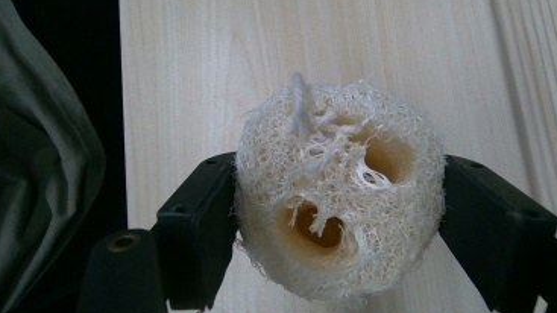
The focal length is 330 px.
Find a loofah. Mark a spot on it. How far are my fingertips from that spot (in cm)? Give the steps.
Where the fingertips would meet: pixel (332, 169), depth ≈ 11.2 cm
Loofah: pixel (340, 163), depth ≈ 7.5 cm
Forward = object depth - fingertip depth = 7.5 - 11.2 = -3.7 cm
Right of the fingertips ≈ -0.1 cm
Down from the fingertips ≈ -0.4 cm
Straight-line distance = √(forward² + right² + down²) = √((-3.7)² + (-0.1)² + (-0.4)²) = 3.7 cm
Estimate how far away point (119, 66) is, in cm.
30.2
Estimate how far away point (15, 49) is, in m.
0.280
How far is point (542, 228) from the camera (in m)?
0.062
